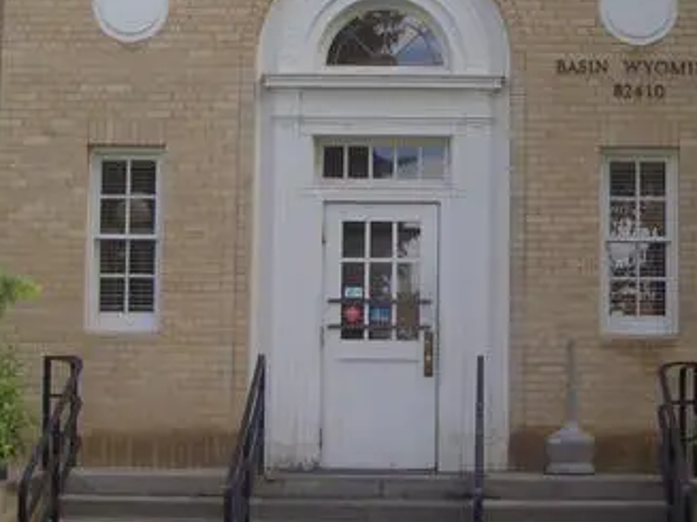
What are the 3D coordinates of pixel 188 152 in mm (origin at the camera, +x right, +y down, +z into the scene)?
(-1271, -869, 13303)

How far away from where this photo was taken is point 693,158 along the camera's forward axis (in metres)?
13.0

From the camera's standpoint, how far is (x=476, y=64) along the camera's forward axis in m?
13.3

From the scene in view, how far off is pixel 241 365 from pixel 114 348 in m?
1.02

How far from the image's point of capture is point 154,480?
12.1 meters

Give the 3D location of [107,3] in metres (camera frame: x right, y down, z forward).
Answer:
(-1.94, -2.09, 13.48)

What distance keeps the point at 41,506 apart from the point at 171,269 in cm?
265

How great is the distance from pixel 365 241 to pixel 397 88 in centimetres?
126

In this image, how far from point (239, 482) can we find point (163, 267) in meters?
3.04

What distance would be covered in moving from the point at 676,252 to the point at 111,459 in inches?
186

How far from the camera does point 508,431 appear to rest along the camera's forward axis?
12995mm

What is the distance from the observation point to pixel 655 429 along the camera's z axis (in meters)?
12.9

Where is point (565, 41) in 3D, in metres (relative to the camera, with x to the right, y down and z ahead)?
(1.74, -1.76, 13.18)

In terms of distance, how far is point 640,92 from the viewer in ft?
43.0

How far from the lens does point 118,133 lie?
13.4 m

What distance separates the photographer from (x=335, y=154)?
13.6 metres

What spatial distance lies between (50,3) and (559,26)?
13.5ft

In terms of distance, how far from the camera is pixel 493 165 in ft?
43.5
